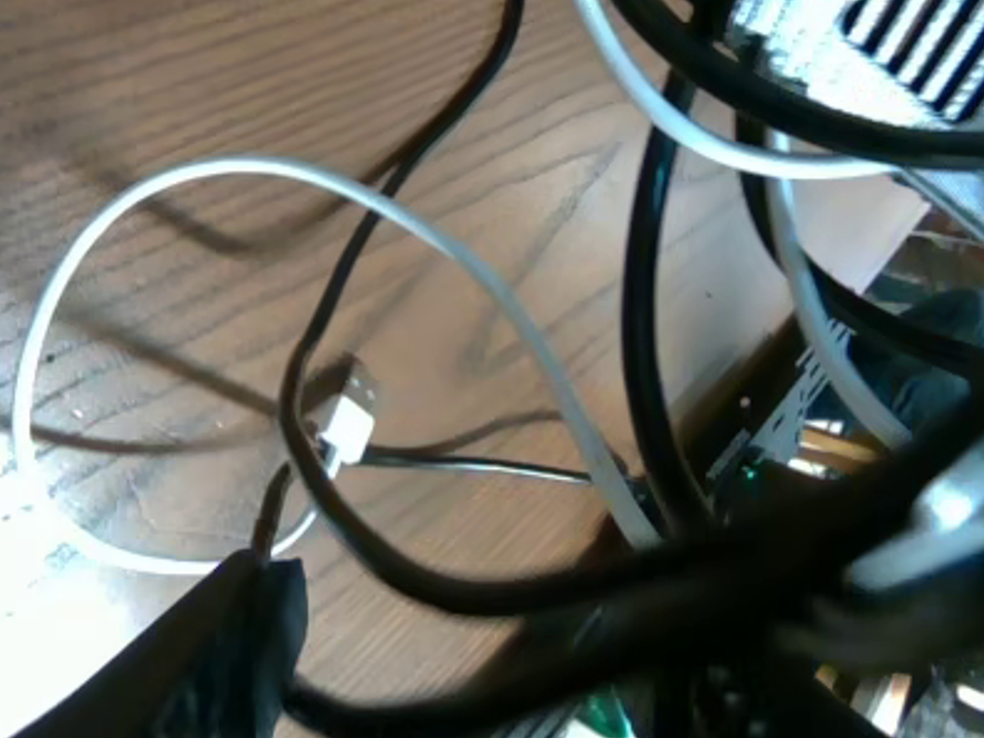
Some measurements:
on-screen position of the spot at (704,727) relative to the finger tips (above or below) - Below
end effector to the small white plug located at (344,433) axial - 0.126 metres
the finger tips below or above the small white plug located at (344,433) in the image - Below
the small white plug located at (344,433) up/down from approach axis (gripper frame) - 0.064 metres down
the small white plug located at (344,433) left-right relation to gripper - Left
